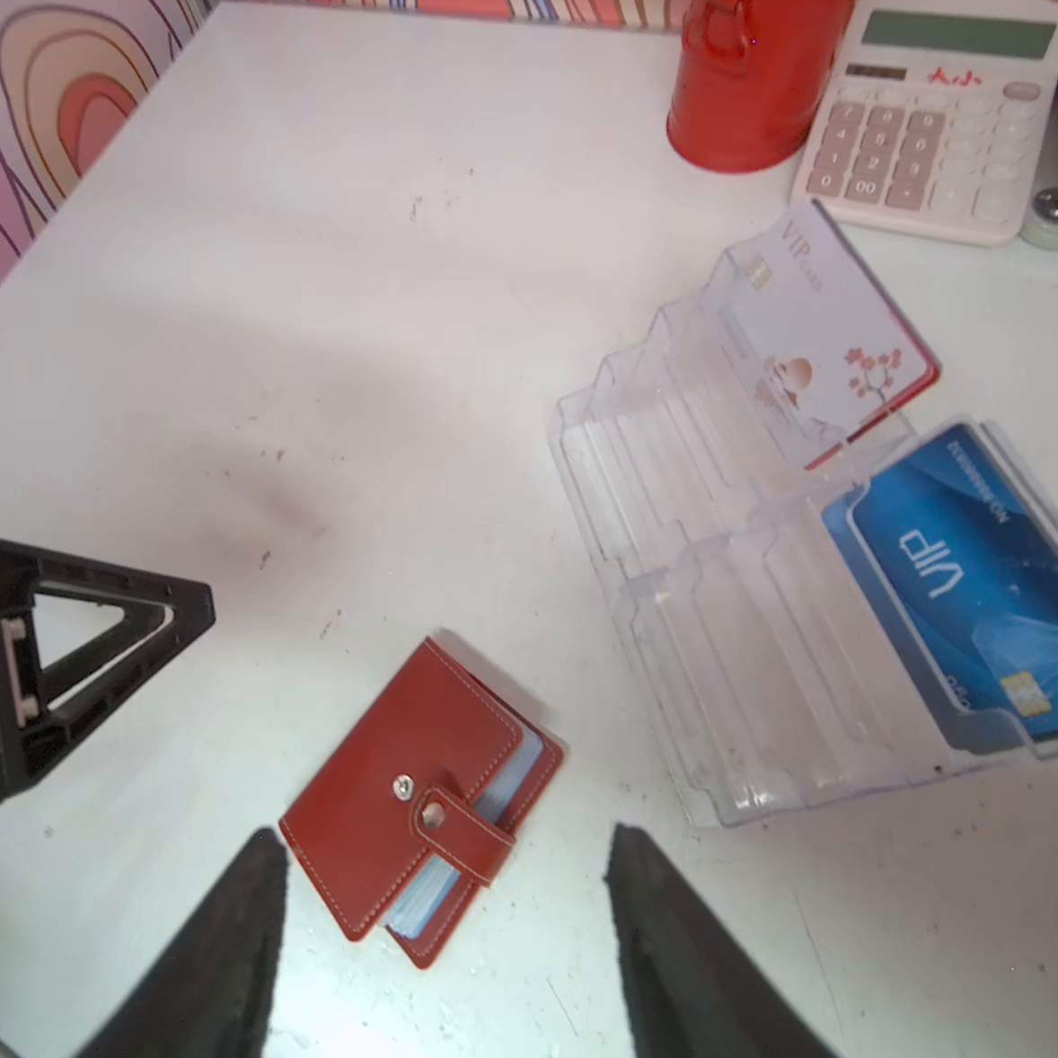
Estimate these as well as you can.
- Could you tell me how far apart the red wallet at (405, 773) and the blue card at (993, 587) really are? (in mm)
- about 221 millimetres
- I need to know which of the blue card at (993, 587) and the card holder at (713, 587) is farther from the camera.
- the card holder
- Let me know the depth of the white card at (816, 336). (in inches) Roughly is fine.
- about 9 inches
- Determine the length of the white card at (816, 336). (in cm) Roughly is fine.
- about 9 centimetres
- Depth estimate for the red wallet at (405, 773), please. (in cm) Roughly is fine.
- about 27 centimetres
